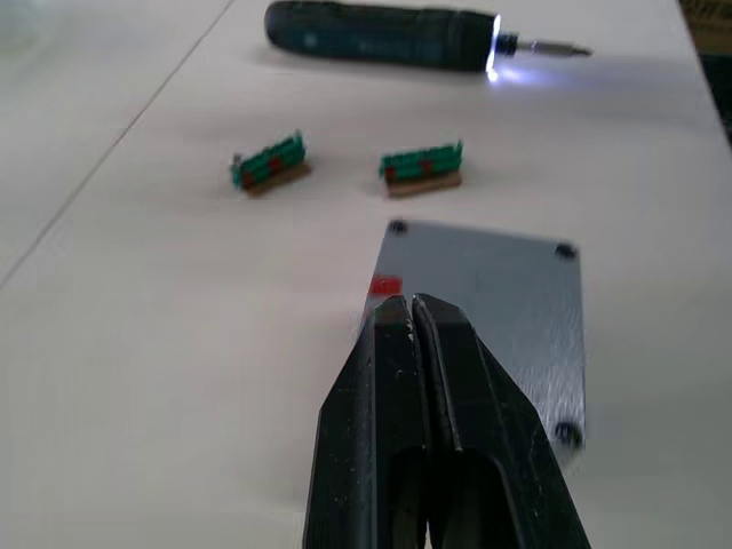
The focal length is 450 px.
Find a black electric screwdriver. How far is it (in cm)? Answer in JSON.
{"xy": [430, 37], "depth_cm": 29.7}
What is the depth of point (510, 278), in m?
0.158
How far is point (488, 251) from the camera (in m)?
0.165
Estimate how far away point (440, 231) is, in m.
0.170
